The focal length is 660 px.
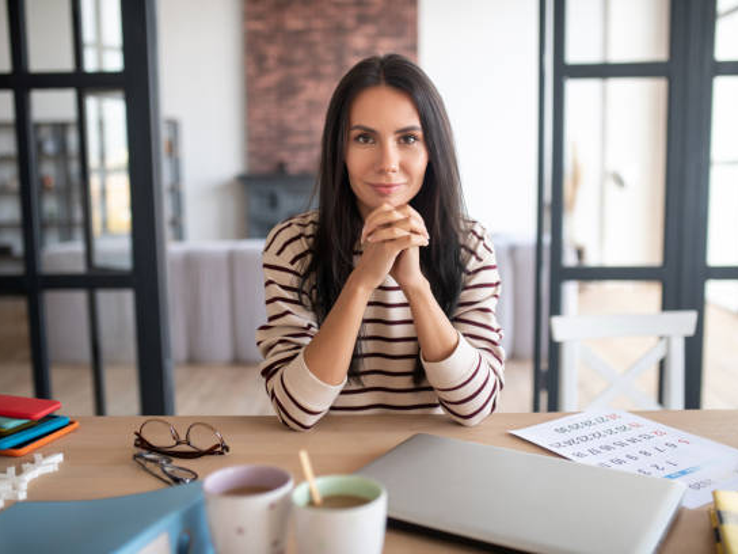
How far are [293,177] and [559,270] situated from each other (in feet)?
16.9

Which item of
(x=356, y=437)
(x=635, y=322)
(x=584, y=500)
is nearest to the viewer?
(x=584, y=500)

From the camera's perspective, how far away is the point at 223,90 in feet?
22.7

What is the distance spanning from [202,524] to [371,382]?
0.68 metres

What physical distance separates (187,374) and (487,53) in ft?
15.5

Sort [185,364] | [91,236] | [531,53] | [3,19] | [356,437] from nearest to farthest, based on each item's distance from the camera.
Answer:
[356,437]
[3,19]
[91,236]
[185,364]
[531,53]

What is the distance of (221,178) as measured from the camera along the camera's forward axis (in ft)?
23.1

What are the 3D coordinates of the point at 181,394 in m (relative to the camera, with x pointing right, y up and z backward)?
(-0.94, -0.59, -3.31)

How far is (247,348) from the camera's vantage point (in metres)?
3.84

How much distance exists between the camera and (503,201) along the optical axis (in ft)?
22.5

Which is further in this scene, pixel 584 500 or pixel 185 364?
pixel 185 364

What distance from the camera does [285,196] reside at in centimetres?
684

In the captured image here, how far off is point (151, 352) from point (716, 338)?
3687 mm

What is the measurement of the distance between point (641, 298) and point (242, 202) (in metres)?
4.91

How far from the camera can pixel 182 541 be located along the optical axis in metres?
0.59

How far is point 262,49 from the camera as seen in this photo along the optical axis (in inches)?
268

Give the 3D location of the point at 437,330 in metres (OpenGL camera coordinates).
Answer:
(0.11, -0.08, -1.04)

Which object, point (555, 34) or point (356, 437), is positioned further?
point (555, 34)

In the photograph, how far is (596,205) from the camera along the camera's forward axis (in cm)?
633

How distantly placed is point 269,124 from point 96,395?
516 centimetres

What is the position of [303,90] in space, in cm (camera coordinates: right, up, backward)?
(-68, 191, -679)

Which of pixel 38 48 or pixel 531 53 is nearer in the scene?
pixel 38 48

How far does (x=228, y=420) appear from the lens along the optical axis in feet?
3.35
